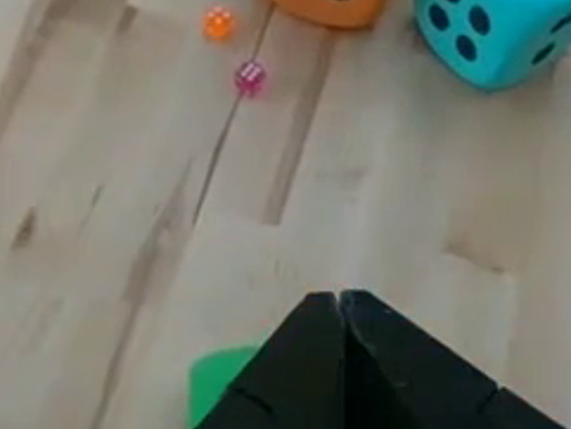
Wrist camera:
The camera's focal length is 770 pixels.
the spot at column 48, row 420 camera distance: 0.37 metres
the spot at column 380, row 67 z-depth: 0.46 metres
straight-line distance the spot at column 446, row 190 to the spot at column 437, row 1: 0.11 metres
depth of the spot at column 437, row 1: 0.44 metres
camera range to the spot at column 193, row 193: 0.42 metres
